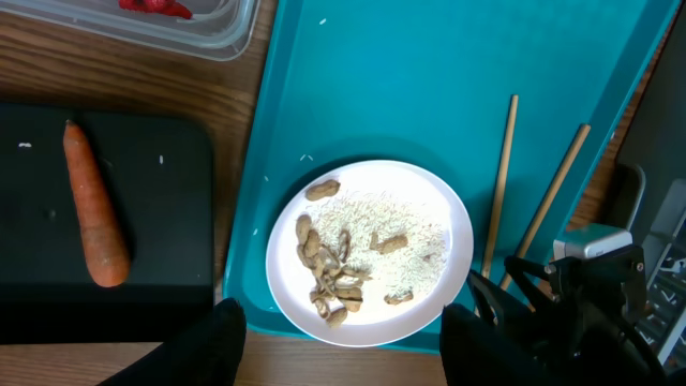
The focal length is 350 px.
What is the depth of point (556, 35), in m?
0.29
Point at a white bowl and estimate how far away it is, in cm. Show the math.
Position in the image: (382, 323)
Edges: (276, 300), (463, 206)
Size in pixels = sqrt((463 - 276)^2 + (300 - 206)^2) = 209 px
True size ≈ 18.9 cm
Distance = focal length * true size / size in pixels = 350 * 18.9 / 209 = 31.7 cm
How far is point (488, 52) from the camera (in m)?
0.28
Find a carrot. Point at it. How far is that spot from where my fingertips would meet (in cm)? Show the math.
Where the fingertips would meet: at (340, 317), depth ≈ 9.5 cm
Carrot: at (108, 262), depth ≈ 26.7 cm
Ahead = object depth - fingertip depth = 26.7 - 9.5 = 17.2 cm
Right of the fingertips ≈ -18.1 cm
Down from the fingertips ≈ 1.9 cm
Total distance = sqrt(ahead^2 + right^2 + down^2) = sqrt(17.2^2 + (-18.1)^2 + 1.9^2) = 25.0 cm
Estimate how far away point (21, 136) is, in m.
0.25
